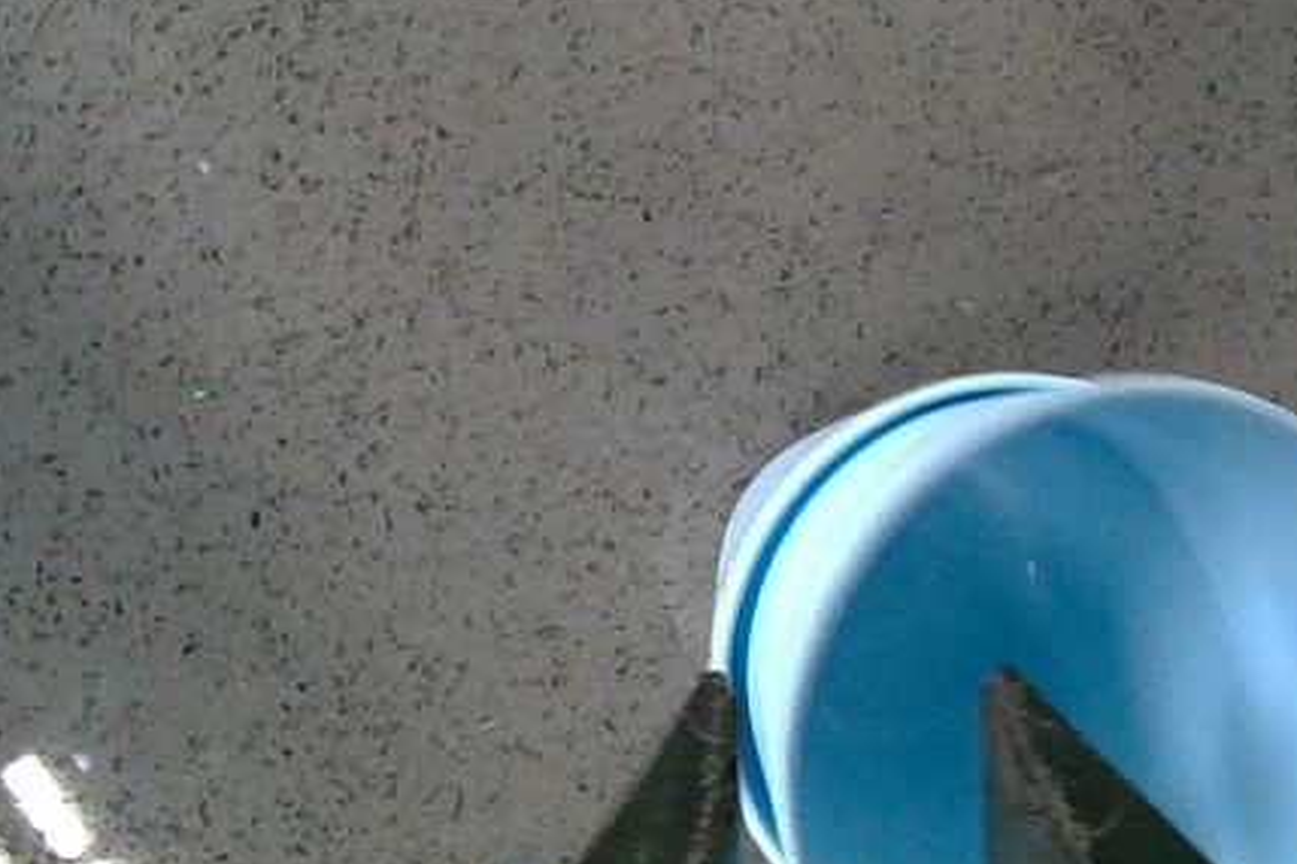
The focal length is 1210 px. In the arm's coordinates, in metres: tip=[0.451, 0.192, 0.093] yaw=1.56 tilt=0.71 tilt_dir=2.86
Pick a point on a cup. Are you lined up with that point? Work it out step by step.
Cup: pixel (1189, 565)
Where the gripper would land if lowered vertically: (646, 649)
Offset right in the picture ~ 0.055 m
Offset up in the picture ~ 0.014 m
Picture right, in the arm's axes = (cos(yaw), sin(yaw)) = (cos(1.56), sin(1.56)) = (0.011, 1.000)
Picture up, in the arm's axes = (-sin(yaw), cos(yaw)) = (-1.000, 0.011)
Move = offset right * picture right + offset up * picture up = 0.055 * (0.011, 1.000) + 0.014 * (-1.000, 0.011) = (-0.013, 0.055) m
Target = tip + move = (0.451, 0.192) + (-0.013, 0.055) = (0.438, 0.247) m
Length of the move = sqrt((-0.013)**2 + 0.055**2) = 0.057 m
Lined up (within 0.02 m)? 0.057 >= 0.02, so no
